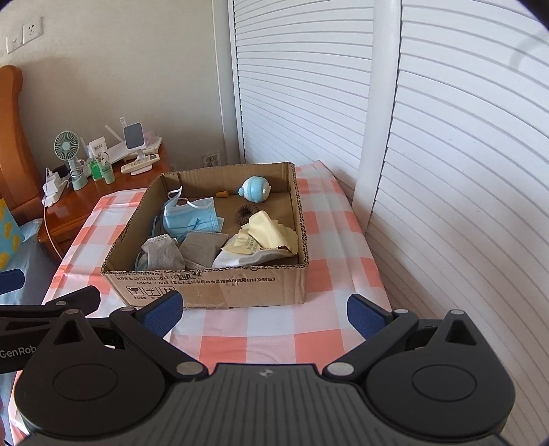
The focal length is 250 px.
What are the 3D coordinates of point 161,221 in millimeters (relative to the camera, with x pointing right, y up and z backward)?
(-184, 25, -425)

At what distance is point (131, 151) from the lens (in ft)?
2.338

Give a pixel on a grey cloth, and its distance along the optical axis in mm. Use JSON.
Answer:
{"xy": [202, 248], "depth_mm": 340}

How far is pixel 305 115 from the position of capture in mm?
579

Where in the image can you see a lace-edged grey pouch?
(161, 254)

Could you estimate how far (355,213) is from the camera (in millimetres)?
472

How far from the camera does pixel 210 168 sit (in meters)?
0.452

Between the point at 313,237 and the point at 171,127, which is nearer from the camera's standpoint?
the point at 313,237

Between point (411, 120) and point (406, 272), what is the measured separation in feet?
0.825

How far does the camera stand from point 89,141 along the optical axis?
808mm

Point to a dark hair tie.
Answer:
(244, 215)

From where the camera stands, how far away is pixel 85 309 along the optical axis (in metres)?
0.134

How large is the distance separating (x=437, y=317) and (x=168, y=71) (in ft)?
3.683

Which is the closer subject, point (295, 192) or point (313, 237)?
point (295, 192)

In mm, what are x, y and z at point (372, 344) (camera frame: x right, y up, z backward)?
(31, -32, -66)

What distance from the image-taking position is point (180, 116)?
0.942m

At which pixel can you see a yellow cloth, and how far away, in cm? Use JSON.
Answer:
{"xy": [272, 233], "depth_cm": 33.3}

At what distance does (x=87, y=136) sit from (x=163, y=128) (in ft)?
1.088

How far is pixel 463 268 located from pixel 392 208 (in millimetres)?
155

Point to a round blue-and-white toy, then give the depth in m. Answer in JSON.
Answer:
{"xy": [255, 188], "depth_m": 0.432}

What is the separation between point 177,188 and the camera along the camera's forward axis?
471mm

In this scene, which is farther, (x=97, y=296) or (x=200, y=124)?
(x=200, y=124)

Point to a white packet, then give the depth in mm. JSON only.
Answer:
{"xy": [246, 257], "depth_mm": 273}
